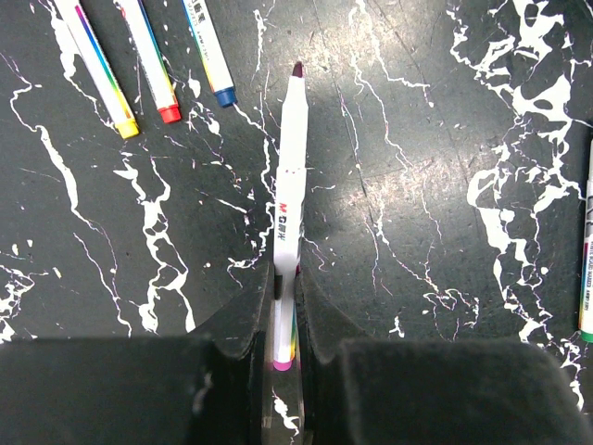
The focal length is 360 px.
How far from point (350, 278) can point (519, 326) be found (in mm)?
110

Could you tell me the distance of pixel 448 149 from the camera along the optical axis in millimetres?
191

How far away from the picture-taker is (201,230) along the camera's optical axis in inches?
8.42

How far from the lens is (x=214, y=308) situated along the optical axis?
9.07 inches

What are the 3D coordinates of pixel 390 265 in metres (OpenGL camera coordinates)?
(0.059, -0.024, -0.215)

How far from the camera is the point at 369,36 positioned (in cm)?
17.6

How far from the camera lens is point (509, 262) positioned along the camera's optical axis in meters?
0.210

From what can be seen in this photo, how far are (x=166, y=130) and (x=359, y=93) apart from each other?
0.342ft

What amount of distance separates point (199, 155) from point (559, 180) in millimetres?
195

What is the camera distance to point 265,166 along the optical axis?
20.0cm

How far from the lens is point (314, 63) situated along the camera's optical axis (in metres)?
0.181

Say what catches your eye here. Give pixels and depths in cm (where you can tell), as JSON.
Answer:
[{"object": "green-ended pen", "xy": [586, 278]}, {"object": "white pen", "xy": [291, 176], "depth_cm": 12.3}]

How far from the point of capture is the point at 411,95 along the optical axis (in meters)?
0.183

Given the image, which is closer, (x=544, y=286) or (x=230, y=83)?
(x=230, y=83)

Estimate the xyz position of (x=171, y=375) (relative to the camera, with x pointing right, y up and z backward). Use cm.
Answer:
(-1.0, -1.3, -3.2)

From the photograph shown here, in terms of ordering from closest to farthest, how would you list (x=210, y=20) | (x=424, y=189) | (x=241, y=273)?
(x=210, y=20)
(x=424, y=189)
(x=241, y=273)

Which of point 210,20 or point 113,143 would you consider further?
point 113,143

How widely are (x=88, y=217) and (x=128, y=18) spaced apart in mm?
112
